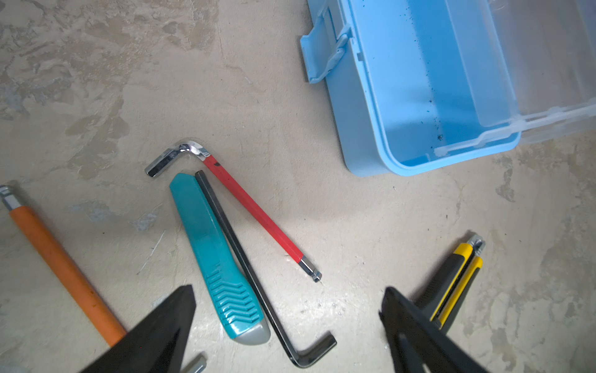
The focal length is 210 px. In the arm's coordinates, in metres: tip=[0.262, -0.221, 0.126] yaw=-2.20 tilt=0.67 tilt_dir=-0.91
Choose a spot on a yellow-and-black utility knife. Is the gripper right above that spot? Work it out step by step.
Yellow-and-black utility knife: pixel (444, 296)
Going straight down, the gripper lands at: (260, 257)
Offset right in the image: about 0.191 m
Offset up in the image: about -0.042 m
Image right, in the arm's axes = (cos(yaw), sin(yaw)) = (cos(-2.20), sin(-2.20)) = (-0.589, -0.808)
Image up, in the arm's axes = (-sin(yaw), cos(yaw)) = (0.808, -0.589)
Move = offset right * image right + offset up * image up = 0.191 * (-0.589, -0.808) + (-0.042) * (0.808, -0.589) = (-0.146, -0.130) m
New position = tip + move = (0.262, -0.221) + (-0.146, -0.130) = (0.116, -0.351) m
Length of the move = sqrt((-0.146)^2 + (-0.130)^2) = 0.195 m
Lined up (within 0.02 m)? 0.195 >= 0.02, so no
